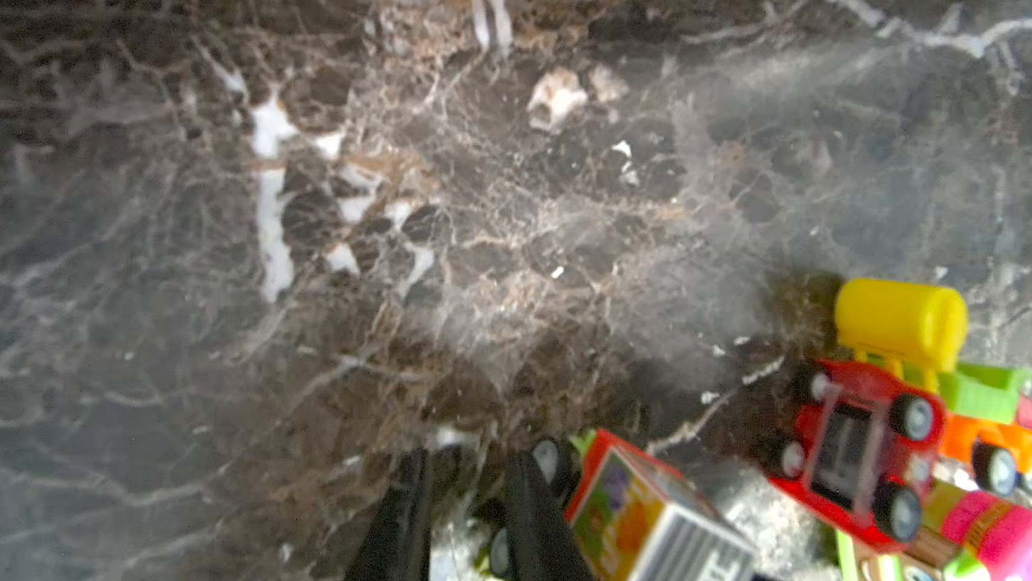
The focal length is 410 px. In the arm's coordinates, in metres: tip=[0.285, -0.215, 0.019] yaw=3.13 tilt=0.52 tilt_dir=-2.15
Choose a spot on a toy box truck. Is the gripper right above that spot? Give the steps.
Toy box truck: pixel (653, 535)
Where the gripper would land: (462, 455)
Error right in the image ≈ 0.023 m
Error up in the image ≈ 0.002 m
Image right, in the arm's axes = (cos(yaw), sin(yaw)) = (cos(3.13), sin(3.13)) = (-1.000, 0.012)
Image up, in the arm's axes = (-sin(yaw), cos(yaw)) = (-0.012, -1.000)
Move = error right × image right + error up × image up = 0.023 × (-1.000, 0.012) + 0.002 × (-0.012, -1.000) = (-0.023, -0.002) m
New position = tip + move = (0.285, -0.215) + (-0.023, -0.002) = (0.262, -0.217) m
Distance to move = √((-0.023)² + (-0.002)²) = 0.023 m
Lined up (within 0.02 m)? 0.023 ≥ 0.02, so no
